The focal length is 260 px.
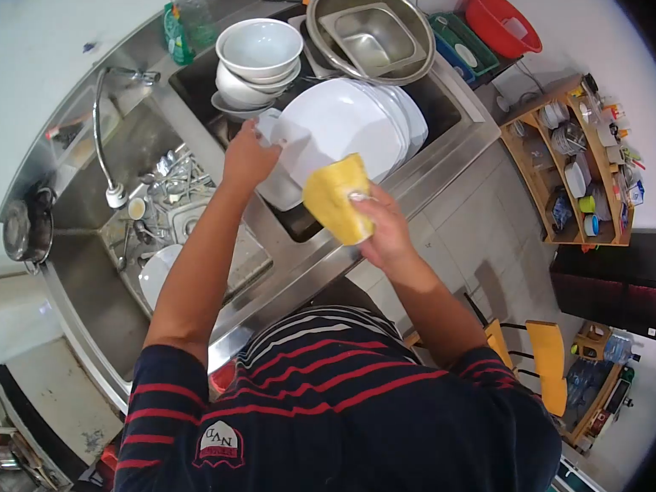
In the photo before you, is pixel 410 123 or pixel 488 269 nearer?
pixel 410 123

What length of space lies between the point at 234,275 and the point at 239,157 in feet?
1.546

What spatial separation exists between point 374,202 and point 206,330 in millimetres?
273

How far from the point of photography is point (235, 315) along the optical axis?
0.446 metres

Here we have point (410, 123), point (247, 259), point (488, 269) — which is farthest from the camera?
point (488, 269)

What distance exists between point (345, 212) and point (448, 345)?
0.832 feet

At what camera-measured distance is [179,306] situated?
0.929 ft

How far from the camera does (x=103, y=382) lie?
15.48 inches

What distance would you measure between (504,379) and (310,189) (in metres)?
0.337

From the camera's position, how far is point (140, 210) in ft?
2.198

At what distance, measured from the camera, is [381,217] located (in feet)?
0.991

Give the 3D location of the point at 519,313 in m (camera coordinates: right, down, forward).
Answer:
(1.543, 0.521, 1.617)

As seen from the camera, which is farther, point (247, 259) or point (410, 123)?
point (247, 259)

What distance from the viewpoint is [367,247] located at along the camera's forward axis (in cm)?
35.0

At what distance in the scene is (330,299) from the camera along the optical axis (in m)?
0.696

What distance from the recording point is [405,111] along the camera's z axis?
1.825 feet

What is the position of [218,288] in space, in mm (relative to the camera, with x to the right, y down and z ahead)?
(-148, 58, 330)

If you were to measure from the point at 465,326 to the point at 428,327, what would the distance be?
0.059 metres

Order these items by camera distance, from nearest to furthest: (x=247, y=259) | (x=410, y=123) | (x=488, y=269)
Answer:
1. (x=410, y=123)
2. (x=247, y=259)
3. (x=488, y=269)

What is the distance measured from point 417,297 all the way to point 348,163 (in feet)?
0.664

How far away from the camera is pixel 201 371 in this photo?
0.281 m

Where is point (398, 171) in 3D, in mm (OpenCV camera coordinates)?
(141, -146, 488)
